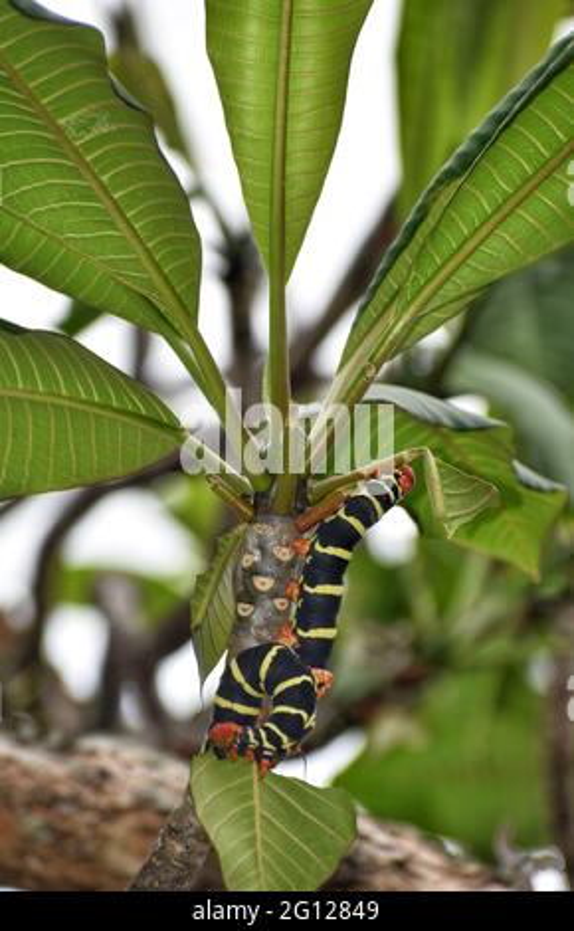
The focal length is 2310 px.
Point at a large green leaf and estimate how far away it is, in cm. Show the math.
Position in the image: (470, 462)
Edge pixels: (375, 387), (541, 545)
Apparent size = sqrt((541 - 375)**2 + (545 - 387)**2) = 229 px
Real size ~ 7.8 cm
Depth = focal length * real size / apparent size = 2310 * 7.8 / 229 = 78.7 cm
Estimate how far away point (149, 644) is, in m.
1.166
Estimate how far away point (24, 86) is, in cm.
66.9
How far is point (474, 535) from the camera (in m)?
0.813
